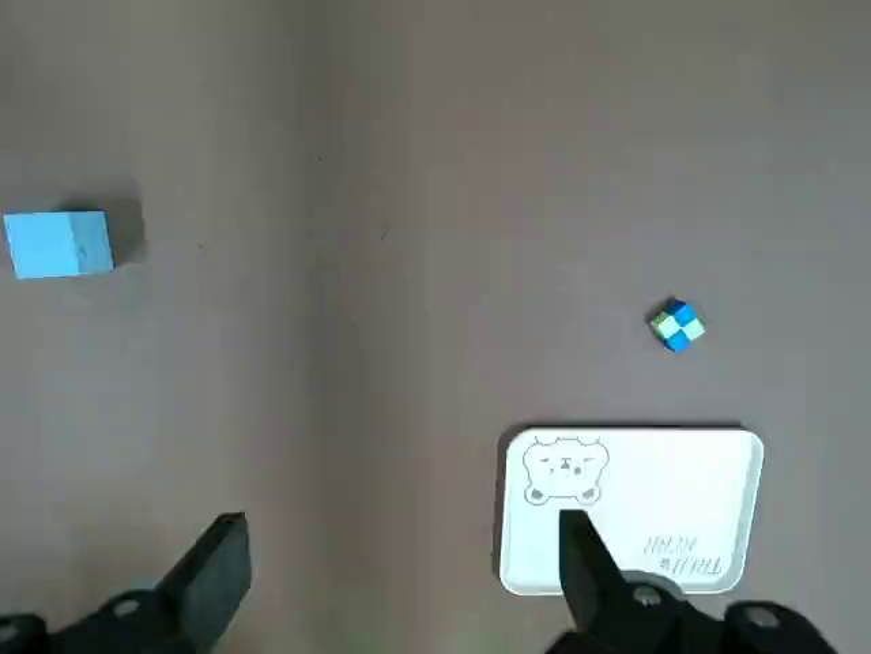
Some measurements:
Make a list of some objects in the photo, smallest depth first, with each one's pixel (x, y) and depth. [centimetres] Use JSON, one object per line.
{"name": "blue cube", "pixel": [41, 244], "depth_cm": 48.0}
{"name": "small checkered cube", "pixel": [678, 324], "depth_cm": 56.9}
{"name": "white rectangular tray", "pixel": [678, 504], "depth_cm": 63.6}

